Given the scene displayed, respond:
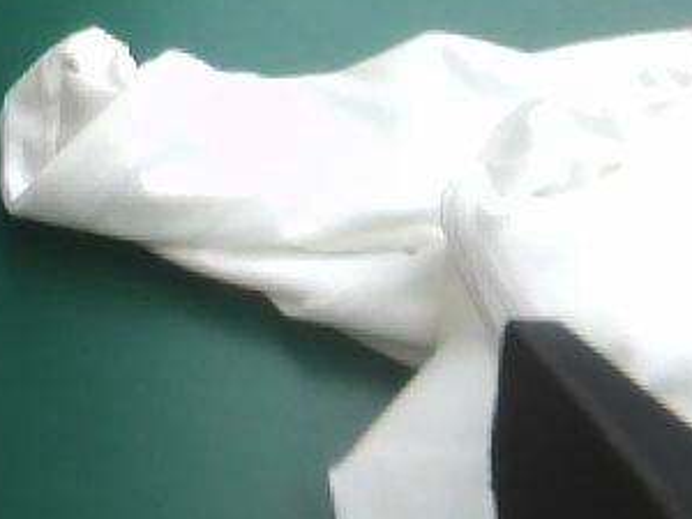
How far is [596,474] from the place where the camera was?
99 millimetres

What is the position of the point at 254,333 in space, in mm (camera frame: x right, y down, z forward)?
(-26, 21, 331)

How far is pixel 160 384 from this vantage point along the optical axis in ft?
1.04

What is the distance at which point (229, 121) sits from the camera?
34.8 cm

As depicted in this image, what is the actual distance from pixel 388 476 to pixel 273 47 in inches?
6.51

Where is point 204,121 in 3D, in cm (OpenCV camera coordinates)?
(-4.3, -4.2, 34.3)

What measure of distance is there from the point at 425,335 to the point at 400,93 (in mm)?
85

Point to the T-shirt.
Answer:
(591,229)

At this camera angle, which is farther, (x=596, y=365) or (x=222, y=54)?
(x=222, y=54)

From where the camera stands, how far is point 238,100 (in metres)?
0.36

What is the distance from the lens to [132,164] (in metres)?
0.32

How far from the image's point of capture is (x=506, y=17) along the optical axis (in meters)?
0.42

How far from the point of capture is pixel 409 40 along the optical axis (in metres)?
0.40

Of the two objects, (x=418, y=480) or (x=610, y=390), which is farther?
(x=418, y=480)

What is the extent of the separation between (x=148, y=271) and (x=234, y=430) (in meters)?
0.06

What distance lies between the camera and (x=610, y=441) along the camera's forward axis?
0.317 ft

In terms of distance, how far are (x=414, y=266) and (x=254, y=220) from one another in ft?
0.15

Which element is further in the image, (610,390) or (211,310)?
(211,310)
